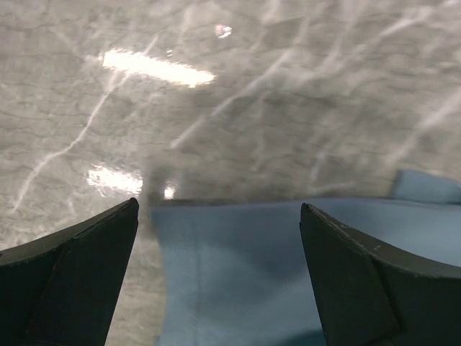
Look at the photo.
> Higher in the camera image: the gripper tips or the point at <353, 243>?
the gripper tips
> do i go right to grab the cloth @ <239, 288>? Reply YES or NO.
YES
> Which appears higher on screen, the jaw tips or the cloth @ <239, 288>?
the jaw tips
